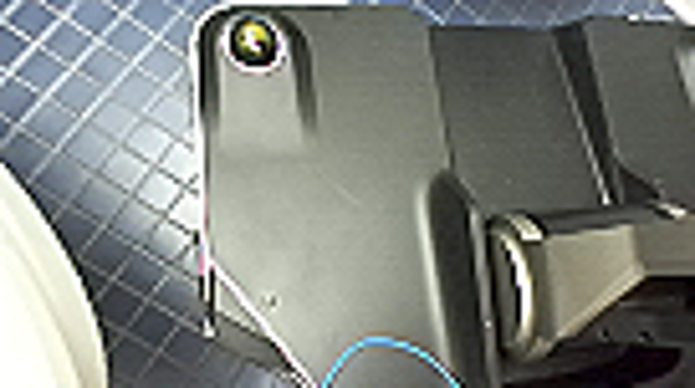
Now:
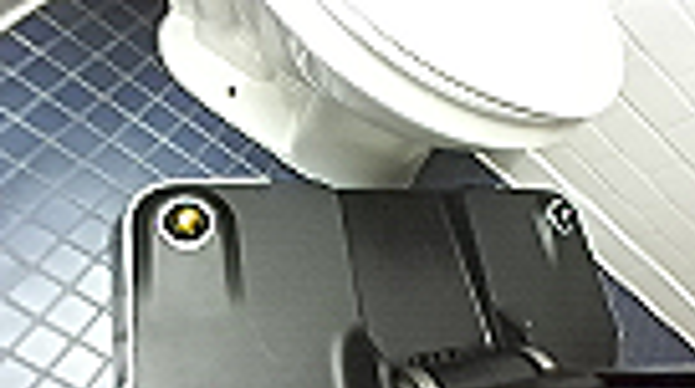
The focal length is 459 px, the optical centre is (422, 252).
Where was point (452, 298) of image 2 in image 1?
[563, 151]
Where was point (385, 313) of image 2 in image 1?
[481, 164]
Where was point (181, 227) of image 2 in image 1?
[248, 48]
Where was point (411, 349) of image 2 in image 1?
[510, 206]
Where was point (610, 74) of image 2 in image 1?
out of view
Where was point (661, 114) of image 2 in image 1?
out of view
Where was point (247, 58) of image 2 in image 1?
out of view
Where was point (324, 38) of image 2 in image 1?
out of view
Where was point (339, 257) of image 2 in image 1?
[426, 91]
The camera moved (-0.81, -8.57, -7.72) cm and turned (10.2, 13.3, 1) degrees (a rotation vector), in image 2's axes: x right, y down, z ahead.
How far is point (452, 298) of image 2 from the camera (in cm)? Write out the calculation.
In image 1: (563, 151)
Lens distortion: small
Corrected for the turn = (563, 151) rotated by (-10.2, -13.3, -1) degrees = (449, 236)
Parallax in y = 236 − 298 = -62 px
Pixels from centre = 236 − 252 = -16 px
Depth = (focal length × move down − pixels from centre × move ahead) ÷ parallax = (459 × (-8.57) − (-16) × (-7.72)) ÷ (-62) = (-3933.63 − 123.52) ÷ (-62) = -4057.15 ÷ (-62) = 65.4 cm
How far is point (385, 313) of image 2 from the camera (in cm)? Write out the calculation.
In image 1: (481, 164)
Lens distortion: small
Corrected for the turn = (481, 164) rotated by (-10.2, -13.3, -1) degrees = (373, 247)
Parallax in y = 247 − 313 = -66 px
Pixels from centre = 247 − 252 = -5 px
Depth = (focal length × move down − pixels from centre × move ahead) ÷ parallax = (459 × (-8.57) − (-5) × (-7.72)) ÷ (-66) = (-3933.63 − 38.6) ÷ (-66) = -3972.23 ÷ (-66) = 60.2 cm
